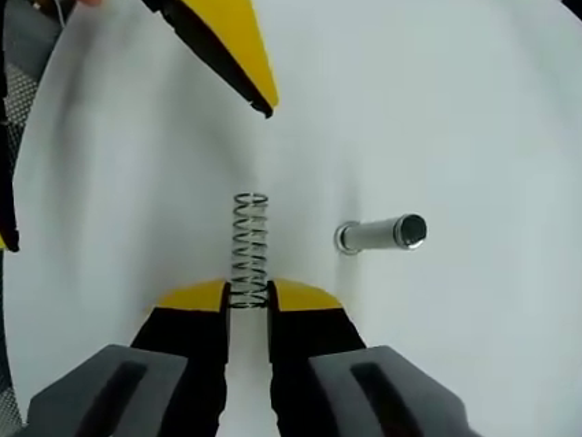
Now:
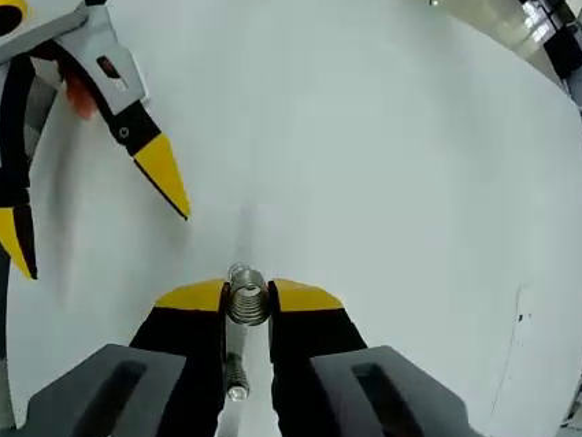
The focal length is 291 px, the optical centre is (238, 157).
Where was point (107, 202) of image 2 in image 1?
[138, 143]
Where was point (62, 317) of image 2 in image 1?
[78, 326]
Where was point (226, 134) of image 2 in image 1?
[301, 41]
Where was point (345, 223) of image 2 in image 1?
[462, 149]
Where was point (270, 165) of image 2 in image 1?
[365, 75]
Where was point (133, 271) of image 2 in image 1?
[186, 245]
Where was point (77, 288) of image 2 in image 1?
[97, 281]
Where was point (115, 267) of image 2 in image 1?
[156, 242]
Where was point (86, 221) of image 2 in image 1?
[107, 175]
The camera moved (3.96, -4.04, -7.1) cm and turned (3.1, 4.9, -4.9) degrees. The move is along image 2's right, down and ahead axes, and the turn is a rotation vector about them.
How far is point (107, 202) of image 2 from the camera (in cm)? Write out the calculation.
Match in image 1: (138, 143)
Lens distortion: too large to triangulate
Estimated depth ≈ 21.4 cm
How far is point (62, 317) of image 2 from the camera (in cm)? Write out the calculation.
Match in image 1: (78, 326)
Lens distortion: too large to triangulate
Estimated depth ≈ 17.6 cm
